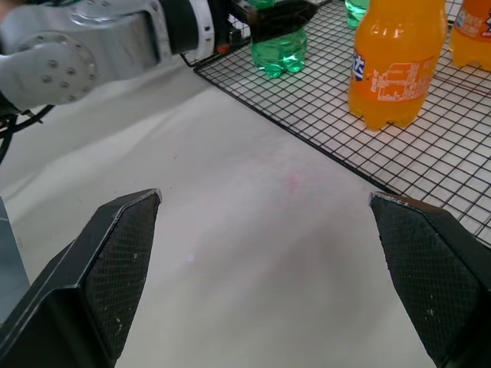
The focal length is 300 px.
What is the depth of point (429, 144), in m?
0.239
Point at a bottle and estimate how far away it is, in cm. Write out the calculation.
Location: (401, 34)
Endpoints: (354, 58), (435, 68)
Size in pixels = sqrt((435 - 354)^2 + (68 - 58)^2) = 82 px
Actual size: about 6.1 cm
Depth = focal length * actual size / size in pixels = 300 * 6.1 / 82 = 22.3 cm
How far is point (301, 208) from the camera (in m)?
0.217
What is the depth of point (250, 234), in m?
0.208
